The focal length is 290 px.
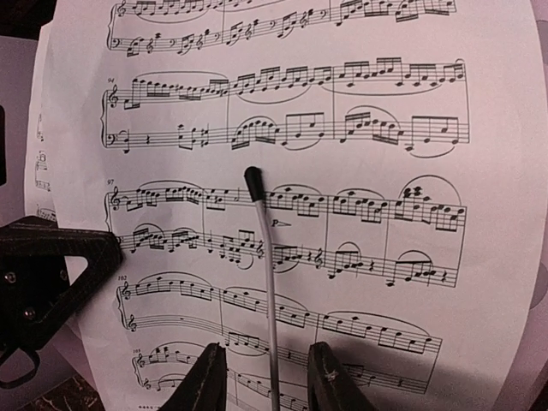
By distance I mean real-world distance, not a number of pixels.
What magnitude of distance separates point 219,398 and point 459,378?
82mm

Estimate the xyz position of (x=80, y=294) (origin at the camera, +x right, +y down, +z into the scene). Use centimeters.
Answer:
(-8.7, 4.1, 11.5)

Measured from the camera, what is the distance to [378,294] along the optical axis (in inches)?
3.49

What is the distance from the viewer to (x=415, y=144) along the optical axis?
7.9 centimetres

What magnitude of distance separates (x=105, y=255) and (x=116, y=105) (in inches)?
2.59

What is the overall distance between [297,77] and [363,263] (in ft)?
0.220

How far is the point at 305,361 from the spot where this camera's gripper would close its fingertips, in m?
0.023

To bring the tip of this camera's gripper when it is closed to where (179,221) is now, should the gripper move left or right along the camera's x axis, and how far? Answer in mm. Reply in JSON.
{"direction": "left", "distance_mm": 40}

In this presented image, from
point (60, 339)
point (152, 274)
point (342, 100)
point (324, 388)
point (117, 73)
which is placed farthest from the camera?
point (60, 339)

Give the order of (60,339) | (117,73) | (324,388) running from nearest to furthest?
(324,388) < (117,73) < (60,339)

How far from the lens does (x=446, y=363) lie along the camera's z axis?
3.02 inches

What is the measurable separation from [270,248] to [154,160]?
0.215 ft

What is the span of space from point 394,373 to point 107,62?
0.174 meters

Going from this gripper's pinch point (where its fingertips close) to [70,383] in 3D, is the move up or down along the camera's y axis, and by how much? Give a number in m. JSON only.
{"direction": "down", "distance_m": 0.451}

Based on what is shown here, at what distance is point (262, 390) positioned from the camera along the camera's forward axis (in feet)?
0.394

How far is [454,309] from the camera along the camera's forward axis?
76 millimetres

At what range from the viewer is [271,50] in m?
0.100

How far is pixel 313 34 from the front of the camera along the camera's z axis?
3.59 inches

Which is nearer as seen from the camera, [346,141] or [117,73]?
[346,141]

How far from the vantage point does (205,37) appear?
0.113 meters

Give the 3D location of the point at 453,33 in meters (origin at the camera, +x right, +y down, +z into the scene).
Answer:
(0.059, -0.054, 0.068)

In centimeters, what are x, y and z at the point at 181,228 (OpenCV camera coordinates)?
(-3.9, 1.0, 13.0)

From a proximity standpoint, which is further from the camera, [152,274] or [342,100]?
[152,274]

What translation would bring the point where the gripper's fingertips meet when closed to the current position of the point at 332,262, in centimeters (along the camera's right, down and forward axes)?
(2.2, -3.3, 0.3)

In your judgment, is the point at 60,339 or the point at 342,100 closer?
the point at 342,100

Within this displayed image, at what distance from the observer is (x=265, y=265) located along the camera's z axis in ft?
0.351

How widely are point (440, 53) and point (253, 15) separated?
0.239ft
